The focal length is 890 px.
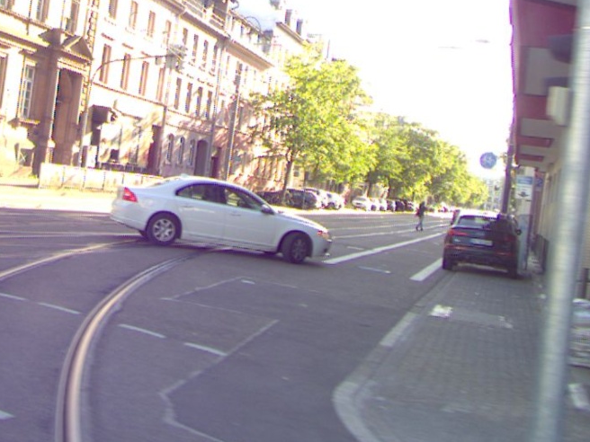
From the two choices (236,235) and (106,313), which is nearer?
(106,313)

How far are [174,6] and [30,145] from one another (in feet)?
61.2

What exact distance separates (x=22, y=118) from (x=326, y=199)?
4189 centimetres

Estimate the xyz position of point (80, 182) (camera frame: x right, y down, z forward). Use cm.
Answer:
(-950, -160, 3847)

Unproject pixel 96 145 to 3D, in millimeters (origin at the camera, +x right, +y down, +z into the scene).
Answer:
(-10203, -3691, 44739)

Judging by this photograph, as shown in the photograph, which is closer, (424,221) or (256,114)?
(424,221)

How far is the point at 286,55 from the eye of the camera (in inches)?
2733

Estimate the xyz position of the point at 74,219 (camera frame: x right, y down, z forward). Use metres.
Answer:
(-5.27, 0.01, 20.72)

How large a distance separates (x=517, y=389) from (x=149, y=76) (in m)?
45.0

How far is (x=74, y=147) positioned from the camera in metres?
42.3

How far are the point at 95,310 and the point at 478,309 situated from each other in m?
8.31

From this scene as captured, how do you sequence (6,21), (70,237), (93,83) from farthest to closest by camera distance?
(93,83), (6,21), (70,237)

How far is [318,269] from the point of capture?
18.4 m

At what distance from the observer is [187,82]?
58193 mm

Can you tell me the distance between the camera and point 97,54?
146 ft

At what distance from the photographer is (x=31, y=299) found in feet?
29.3

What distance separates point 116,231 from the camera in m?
19.5

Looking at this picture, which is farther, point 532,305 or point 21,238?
point 532,305

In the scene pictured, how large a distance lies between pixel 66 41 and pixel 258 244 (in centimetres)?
2464

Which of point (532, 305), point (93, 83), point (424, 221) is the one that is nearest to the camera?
point (532, 305)

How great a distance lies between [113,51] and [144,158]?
8329mm

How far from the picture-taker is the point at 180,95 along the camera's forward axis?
57.2 m

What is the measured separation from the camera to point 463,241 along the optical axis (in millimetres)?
24805
